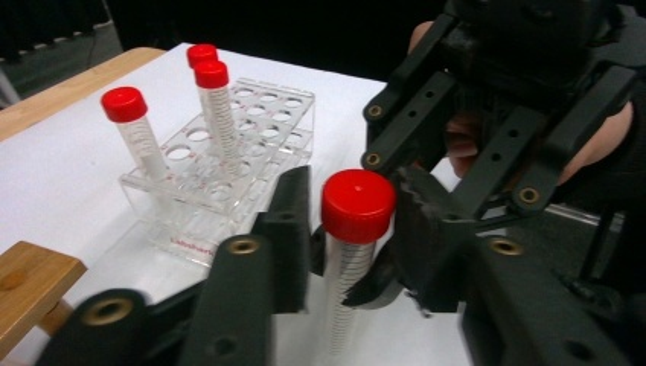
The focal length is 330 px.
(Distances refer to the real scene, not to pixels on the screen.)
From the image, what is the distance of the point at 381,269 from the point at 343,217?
3.8 cm

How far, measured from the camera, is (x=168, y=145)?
238 millimetres

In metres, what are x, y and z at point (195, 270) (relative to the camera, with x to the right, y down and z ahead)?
(-0.095, 0.065, 0.247)

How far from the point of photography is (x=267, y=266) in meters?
0.063

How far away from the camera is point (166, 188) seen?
20.7 cm

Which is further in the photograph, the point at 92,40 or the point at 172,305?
the point at 92,40

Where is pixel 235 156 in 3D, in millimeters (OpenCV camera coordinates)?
(-63, -20, 238)

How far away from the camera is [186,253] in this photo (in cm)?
25.2

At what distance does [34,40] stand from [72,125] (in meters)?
2.127

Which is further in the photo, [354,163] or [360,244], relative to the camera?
[354,163]

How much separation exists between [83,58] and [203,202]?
2.225m

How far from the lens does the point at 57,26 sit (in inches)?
76.01

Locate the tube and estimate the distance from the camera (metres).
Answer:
(343, 295), 0.117 metres

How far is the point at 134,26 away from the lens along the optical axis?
4.201 feet

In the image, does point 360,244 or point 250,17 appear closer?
point 360,244

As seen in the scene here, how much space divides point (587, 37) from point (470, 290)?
94 mm

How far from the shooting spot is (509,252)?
0.067 meters

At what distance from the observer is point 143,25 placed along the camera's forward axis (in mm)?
1286
